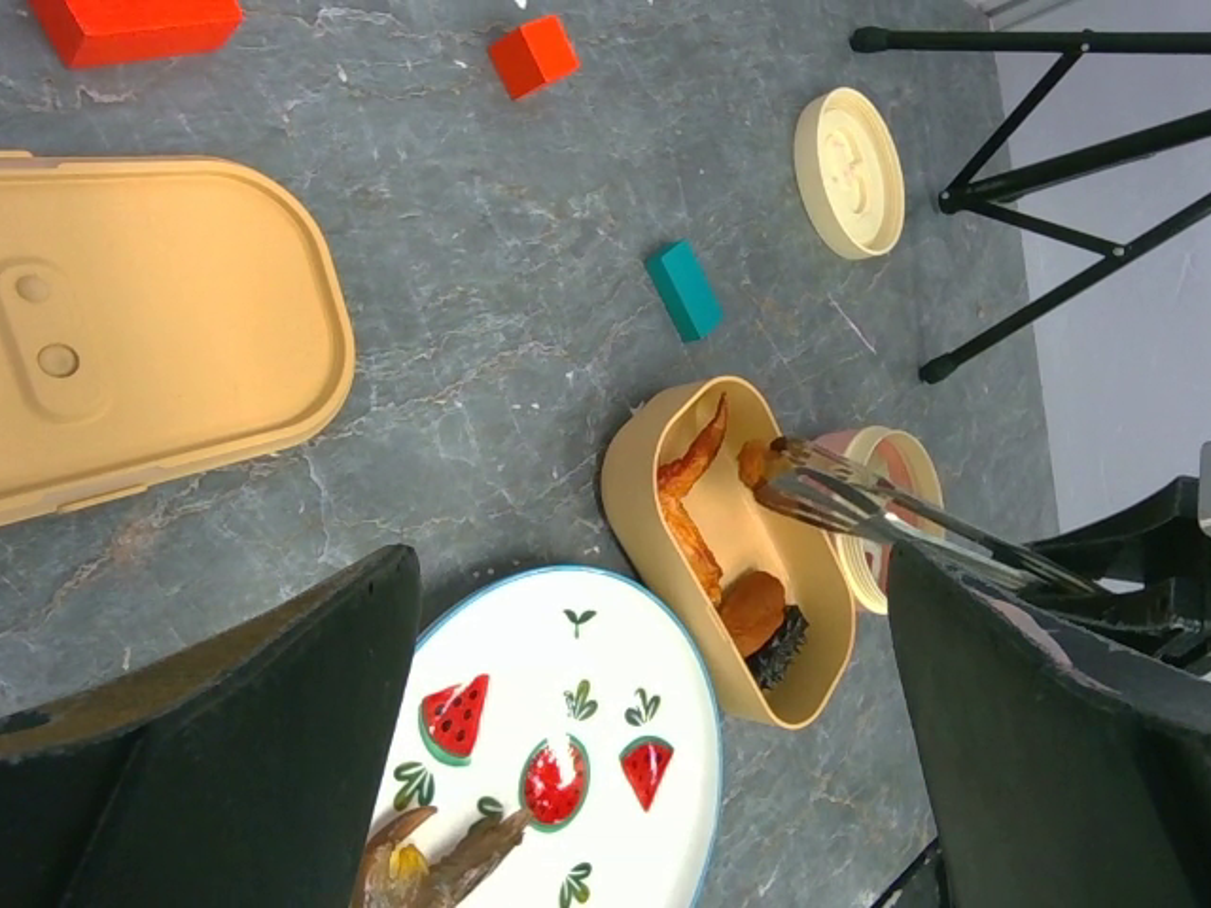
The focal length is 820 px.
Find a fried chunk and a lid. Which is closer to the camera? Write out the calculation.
Fried chunk: at (759, 460), depth ≈ 42.5 cm
Lid: at (72, 341), depth ≈ 24.1 cm
Depths: 24.1 < 42.5
Answer: lid
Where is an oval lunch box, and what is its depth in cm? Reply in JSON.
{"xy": [612, 473], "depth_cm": 38.7}
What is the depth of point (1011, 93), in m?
0.858
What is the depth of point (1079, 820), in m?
0.080
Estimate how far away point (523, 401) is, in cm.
37.0
